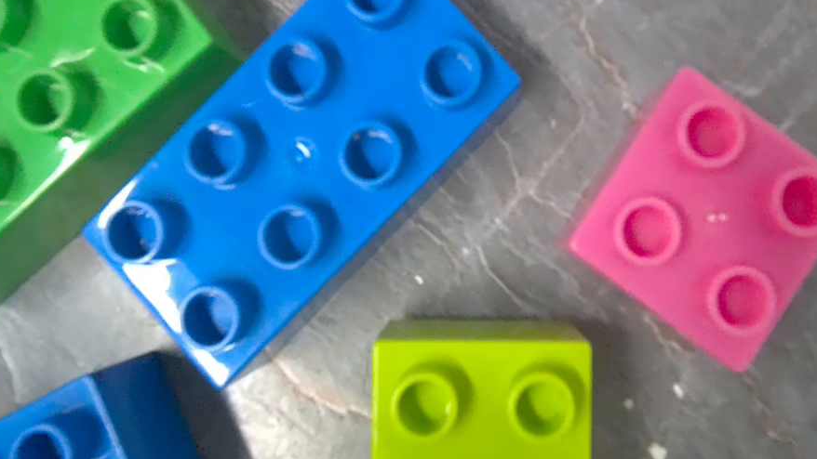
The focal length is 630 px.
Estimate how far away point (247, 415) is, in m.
0.113
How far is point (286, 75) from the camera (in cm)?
9.5
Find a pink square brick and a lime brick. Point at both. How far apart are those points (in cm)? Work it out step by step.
Pink square brick: at (713, 216), depth: about 9.2 cm
Lime brick: at (480, 430), depth: about 8.9 cm
Difference in the image plane: about 4.4 cm
Depth difference = 9.2 - 8.9 = 0.3 cm
Straight-line distance = sqrt(difference in the image plane^2 + depth difference^2) = sqrt(4.4^2 + 0.3^2) = 4.4 cm
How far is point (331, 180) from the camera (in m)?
0.095
